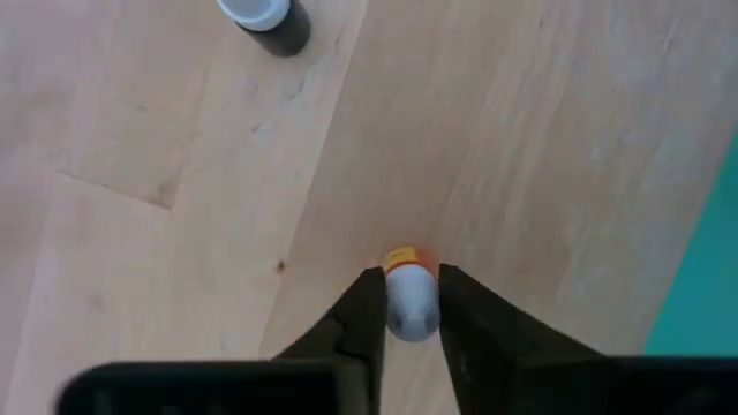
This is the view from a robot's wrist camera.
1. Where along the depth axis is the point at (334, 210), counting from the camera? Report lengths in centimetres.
~13.1 cm
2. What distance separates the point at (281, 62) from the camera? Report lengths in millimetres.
~125 mm
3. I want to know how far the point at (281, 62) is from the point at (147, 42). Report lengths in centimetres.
~4.8 cm
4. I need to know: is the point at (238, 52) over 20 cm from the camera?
No
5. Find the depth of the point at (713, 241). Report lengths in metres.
~0.124 m
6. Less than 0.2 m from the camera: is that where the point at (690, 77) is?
Yes
